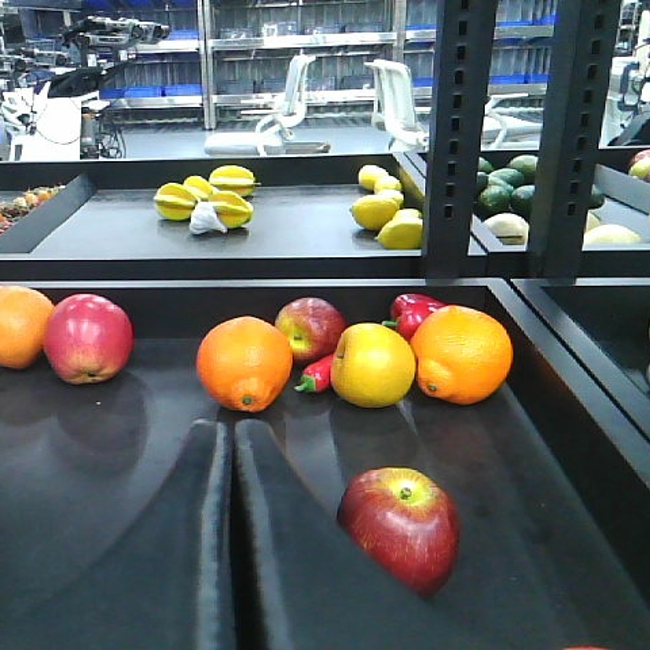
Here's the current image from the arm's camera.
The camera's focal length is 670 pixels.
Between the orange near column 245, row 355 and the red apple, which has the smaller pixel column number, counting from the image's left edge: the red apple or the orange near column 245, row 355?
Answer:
The orange
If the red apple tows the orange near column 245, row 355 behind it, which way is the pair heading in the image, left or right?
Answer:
Right
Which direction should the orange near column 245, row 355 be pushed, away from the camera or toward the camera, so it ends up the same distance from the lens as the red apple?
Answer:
Toward the camera
